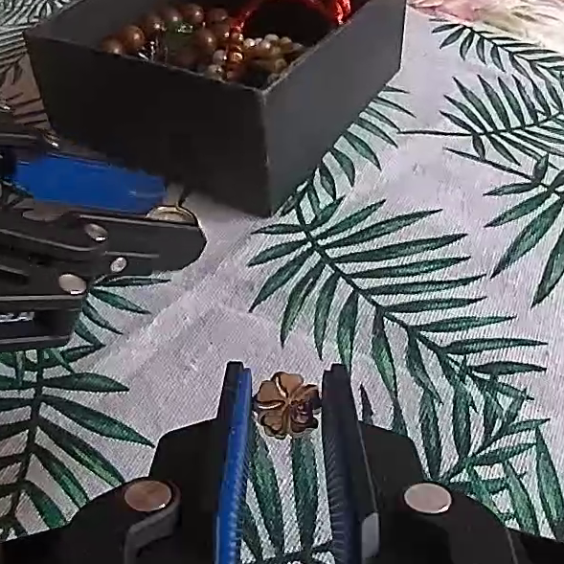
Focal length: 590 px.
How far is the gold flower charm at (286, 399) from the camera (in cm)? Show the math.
Physical size ≈ 1.4 cm
Endpoints: (286, 372), (286, 437)
Size in pixels = 437 - 372 = 65 px
Distance from the camera = focal length * physical size / size in pixels = 590 * 1.4 / 65 = 12.7 cm
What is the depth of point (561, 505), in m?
0.142
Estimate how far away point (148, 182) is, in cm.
21.7
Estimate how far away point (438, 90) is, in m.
0.287
